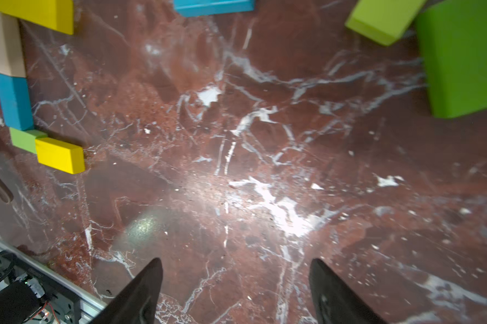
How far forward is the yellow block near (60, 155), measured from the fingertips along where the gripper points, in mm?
The yellow block near (60, 155) is 136 mm ahead.
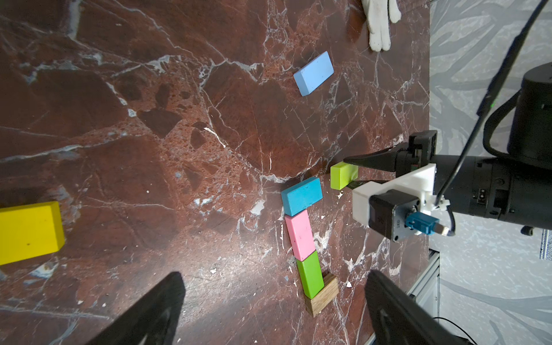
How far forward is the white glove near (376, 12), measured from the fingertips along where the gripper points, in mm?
The white glove near (376, 12) is 358 mm ahead.
